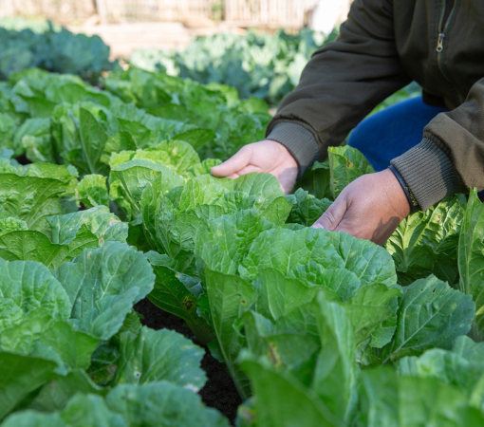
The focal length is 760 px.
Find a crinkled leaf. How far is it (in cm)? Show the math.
Location: (228, 317)
Endpoints: (223, 273), (241, 395)
Size in the image = √((241 − 223)² + (395 − 273)²) = 123 px
Actual size ≈ 15.8 cm
Depth = focal length × actual size / size in the image = 760 × 15.8 / 123 = 97.6 cm
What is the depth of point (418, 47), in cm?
139.7
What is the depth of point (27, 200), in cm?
131.7
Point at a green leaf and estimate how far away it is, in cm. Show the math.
Location: (317, 252)
Endpoints: (251, 249), (391, 260)
Size in the image = √((391 − 251)² + (260 − 249)²) = 140 px
Actual size ≈ 19.3 cm
Depth = focal length × actual size / size in the image = 760 × 19.3 / 140 = 104.8 cm
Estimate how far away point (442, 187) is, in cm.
118.3
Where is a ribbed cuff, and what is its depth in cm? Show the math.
Location: (428, 173)
Endpoints: (408, 150), (446, 194)
Size in the image = √((446 − 408)² + (194 − 150)²) = 58 px
Actual size ≈ 9.0 cm
Depth = focal length × actual size / size in the image = 760 × 9.0 / 58 = 117.9 cm
